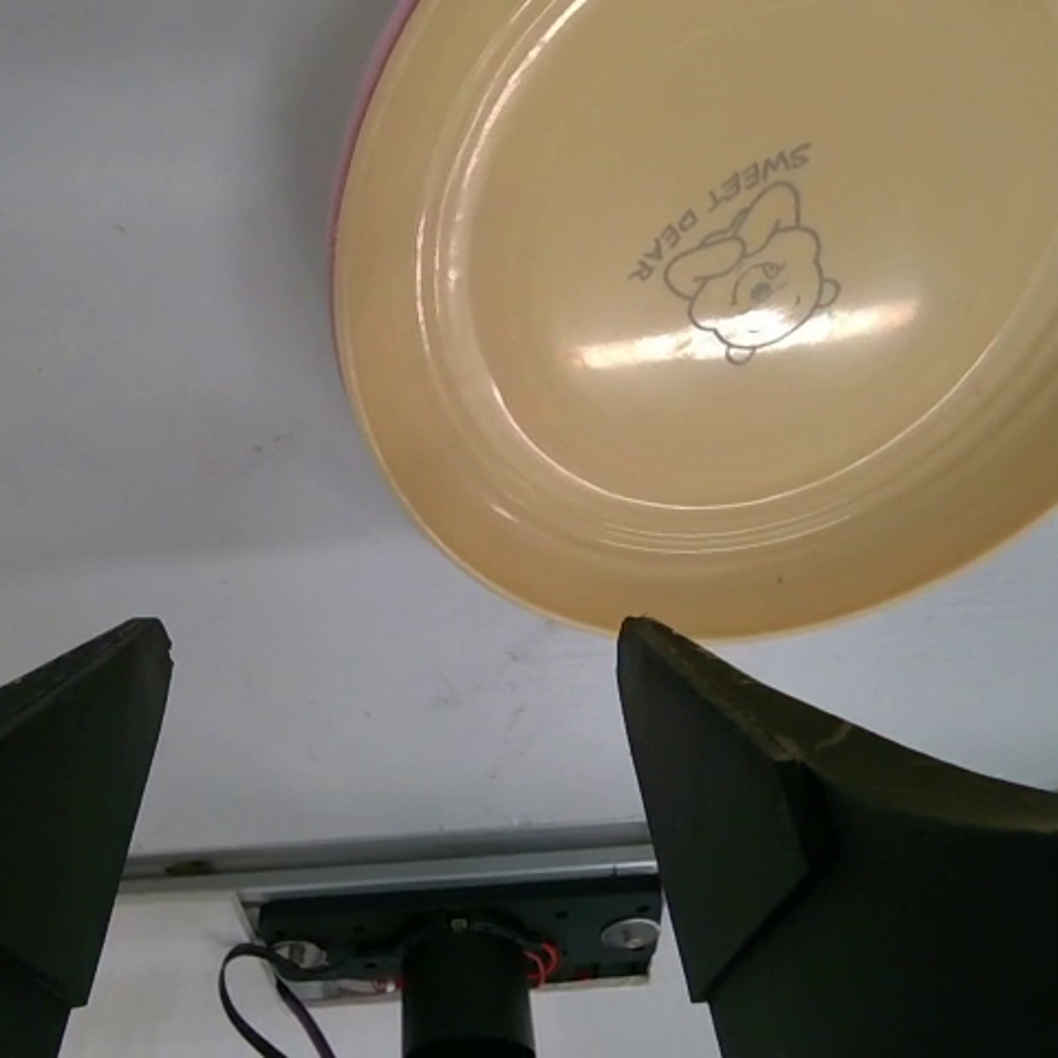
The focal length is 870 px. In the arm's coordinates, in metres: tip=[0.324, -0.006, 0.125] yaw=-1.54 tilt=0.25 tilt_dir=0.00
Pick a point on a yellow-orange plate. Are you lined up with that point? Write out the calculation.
Yellow-orange plate: pixel (746, 287)
Spot straight below the gripper: (393, 448)
Offset right in the image: about 0.088 m
Offset up in the image: about 0.024 m
Image right, in the arm's axes = (cos(yaw), sin(yaw)) = (cos(-1.54), sin(-1.54)) = (0.031, -1.000)
Image up, in the arm's axes = (-sin(yaw), cos(yaw)) = (1.000, 0.031)
Move = offset right * image right + offset up * image up = 0.088 * (0.031, -1.000) + 0.024 * (1.000, 0.031) = (0.027, -0.087) m
Target = tip + move = (0.324, -0.006) + (0.027, -0.087) = (0.351, -0.093) m
Distance to move = sqrt(0.027^2 + (-0.087)^2) = 0.091 m
Lined up (within 0.02 m)? 0.091 >= 0.02, so no
